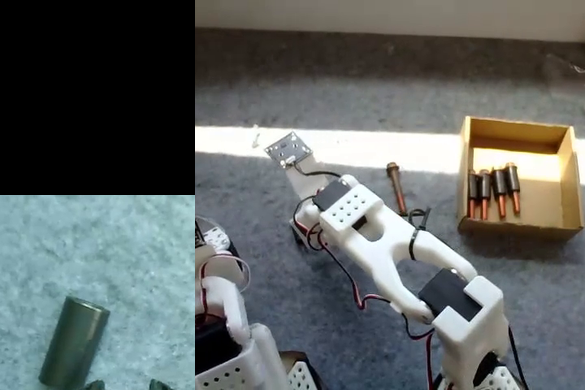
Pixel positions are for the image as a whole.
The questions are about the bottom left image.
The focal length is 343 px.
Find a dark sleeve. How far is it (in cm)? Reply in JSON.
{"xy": [74, 343], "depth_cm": 12.4}
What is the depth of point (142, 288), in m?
0.135
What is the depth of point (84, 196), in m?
0.132
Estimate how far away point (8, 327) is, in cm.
14.0
